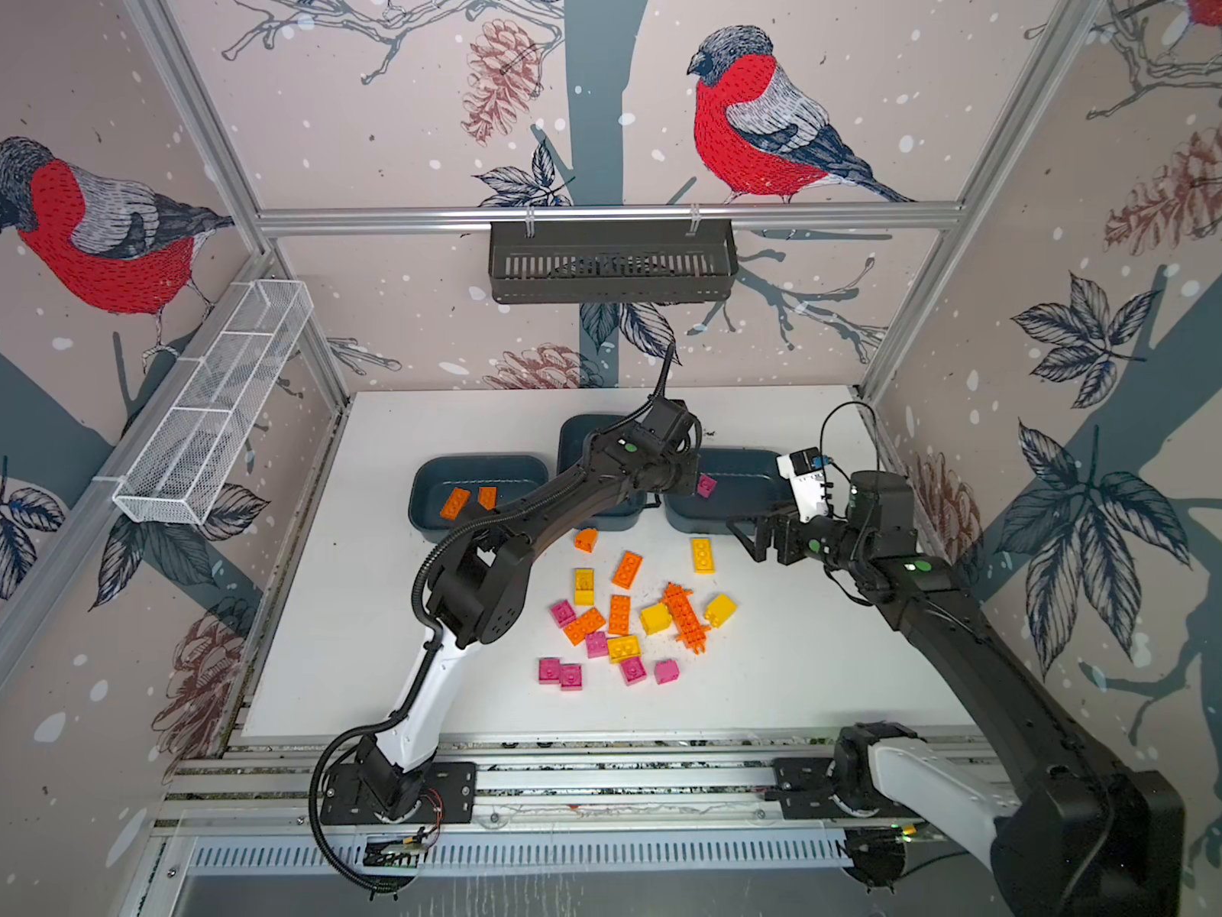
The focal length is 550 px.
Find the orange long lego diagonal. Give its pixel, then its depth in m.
(591, 620), 0.897 m
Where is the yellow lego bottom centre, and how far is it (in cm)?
(622, 648), 87.1 cm
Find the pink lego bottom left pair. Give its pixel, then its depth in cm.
(572, 675), 84.9 cm
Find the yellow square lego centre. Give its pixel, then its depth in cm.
(655, 619), 88.4 cm
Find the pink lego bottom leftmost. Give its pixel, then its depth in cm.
(549, 670), 84.3 cm
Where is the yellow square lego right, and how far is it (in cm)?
(719, 613), 89.6 cm
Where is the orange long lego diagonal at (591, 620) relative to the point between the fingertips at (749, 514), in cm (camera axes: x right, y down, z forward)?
-23.1, 18.2, 8.0
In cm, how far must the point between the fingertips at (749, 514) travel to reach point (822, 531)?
13.0
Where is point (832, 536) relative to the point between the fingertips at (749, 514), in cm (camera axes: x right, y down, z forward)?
6.1, 1.0, -13.2
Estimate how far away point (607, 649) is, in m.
0.86
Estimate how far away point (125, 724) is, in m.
0.73
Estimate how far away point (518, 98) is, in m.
0.86
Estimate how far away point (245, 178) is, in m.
0.91
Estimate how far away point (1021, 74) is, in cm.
81.5
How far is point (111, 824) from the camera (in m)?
0.68
